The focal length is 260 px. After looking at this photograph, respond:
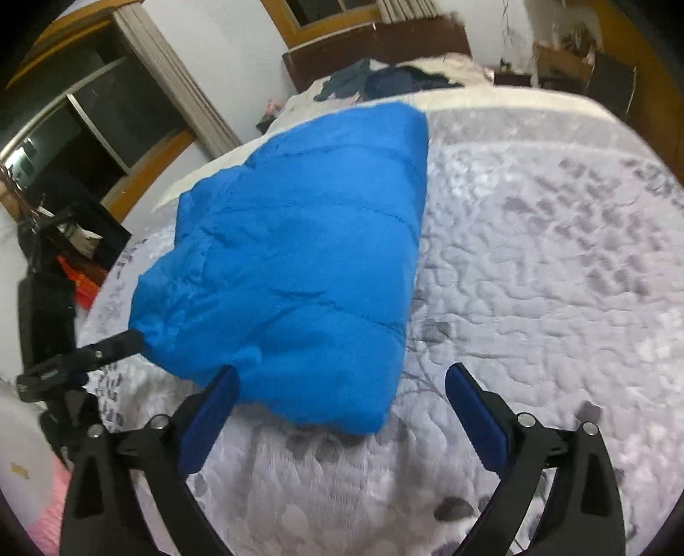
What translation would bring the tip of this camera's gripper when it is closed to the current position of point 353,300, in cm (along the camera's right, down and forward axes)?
(0.4, -3.2, 0.2)

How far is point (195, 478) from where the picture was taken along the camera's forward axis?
0.17 meters

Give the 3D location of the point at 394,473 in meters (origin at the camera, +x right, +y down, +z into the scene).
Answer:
(0.033, 0.115, 0.134)

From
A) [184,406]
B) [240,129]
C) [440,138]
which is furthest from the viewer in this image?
[240,129]

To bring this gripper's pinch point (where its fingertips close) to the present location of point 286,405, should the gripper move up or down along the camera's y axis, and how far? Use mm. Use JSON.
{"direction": "down", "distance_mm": 22}

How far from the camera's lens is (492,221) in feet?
0.67

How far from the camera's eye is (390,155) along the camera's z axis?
0.593ft

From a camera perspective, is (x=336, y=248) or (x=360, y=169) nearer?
(x=336, y=248)

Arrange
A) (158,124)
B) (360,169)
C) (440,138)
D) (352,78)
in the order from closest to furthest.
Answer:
(360,169)
(440,138)
(158,124)
(352,78)

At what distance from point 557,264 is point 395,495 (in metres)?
0.21

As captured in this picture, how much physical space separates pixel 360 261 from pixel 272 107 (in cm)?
287.6

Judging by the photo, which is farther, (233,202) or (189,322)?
(233,202)

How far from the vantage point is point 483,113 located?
12.44 inches

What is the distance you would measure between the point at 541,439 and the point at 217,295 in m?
0.17

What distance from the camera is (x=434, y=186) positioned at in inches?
10.05

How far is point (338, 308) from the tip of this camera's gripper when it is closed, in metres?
0.03

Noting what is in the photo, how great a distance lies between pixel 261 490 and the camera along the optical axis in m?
0.15

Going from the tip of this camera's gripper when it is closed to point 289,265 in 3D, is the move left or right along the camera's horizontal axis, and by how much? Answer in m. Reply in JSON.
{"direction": "left", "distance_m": 0.030}

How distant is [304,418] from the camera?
12.6 centimetres

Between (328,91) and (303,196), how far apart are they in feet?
7.04

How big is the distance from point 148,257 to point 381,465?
2.059 feet

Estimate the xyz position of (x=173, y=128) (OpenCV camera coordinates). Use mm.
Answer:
(-1323, -1271, 1439)

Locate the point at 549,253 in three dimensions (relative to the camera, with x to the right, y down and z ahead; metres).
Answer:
(0.172, -0.031, 0.166)

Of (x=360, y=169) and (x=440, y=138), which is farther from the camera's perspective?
(x=440, y=138)

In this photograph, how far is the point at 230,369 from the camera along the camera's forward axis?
107mm

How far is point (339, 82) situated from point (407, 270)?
7.262 feet

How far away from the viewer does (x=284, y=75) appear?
1.96 metres
